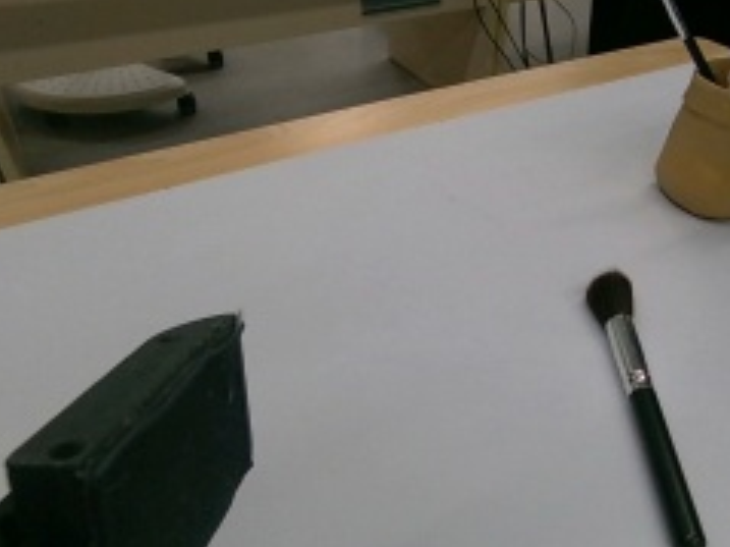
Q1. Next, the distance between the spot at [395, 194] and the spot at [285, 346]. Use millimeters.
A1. The direct distance between the spot at [395, 194] and the spot at [285, 346] works out to 148 millimeters.

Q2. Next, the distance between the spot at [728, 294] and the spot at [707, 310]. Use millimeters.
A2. The direct distance between the spot at [728, 294] and the spot at [707, 310] works out to 20 millimeters.

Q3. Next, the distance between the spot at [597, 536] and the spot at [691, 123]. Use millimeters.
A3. The direct distance between the spot at [597, 536] and the spot at [691, 123] works out to 259 millimeters.

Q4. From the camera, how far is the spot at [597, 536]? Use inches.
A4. The spot at [597, 536] appears at a camera distance of 9.0 inches.

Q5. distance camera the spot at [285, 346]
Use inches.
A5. Measured from the camera, the spot at [285, 346] is 12.6 inches away.

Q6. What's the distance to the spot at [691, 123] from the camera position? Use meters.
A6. Along the camera's viewing axis, the spot at [691, 123] is 0.375 meters out.

